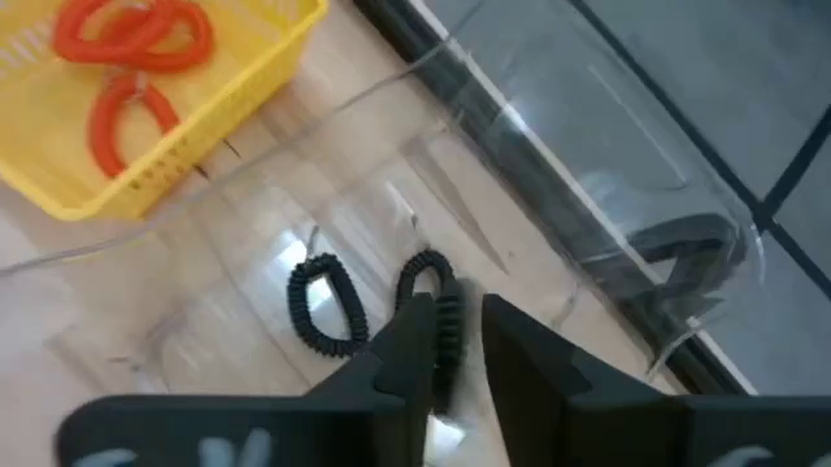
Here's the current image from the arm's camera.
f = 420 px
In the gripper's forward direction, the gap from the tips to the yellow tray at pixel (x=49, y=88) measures 13 cm.
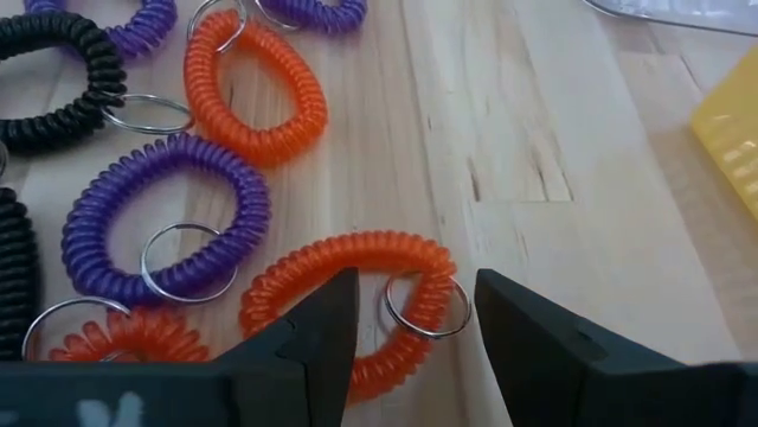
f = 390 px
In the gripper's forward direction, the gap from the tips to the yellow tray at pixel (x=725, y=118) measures 5 cm.
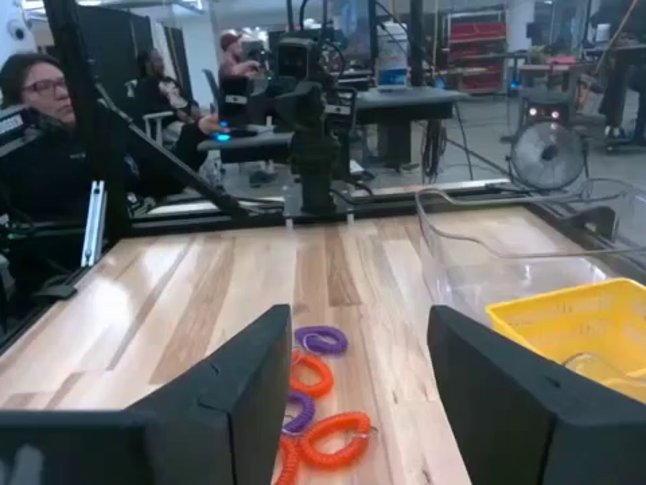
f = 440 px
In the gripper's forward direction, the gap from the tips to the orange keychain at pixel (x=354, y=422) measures 18 cm.
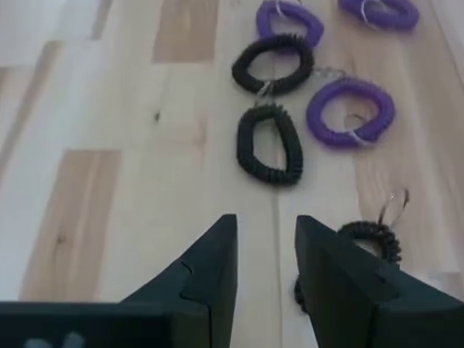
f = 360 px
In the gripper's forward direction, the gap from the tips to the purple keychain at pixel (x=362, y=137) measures 11 cm.
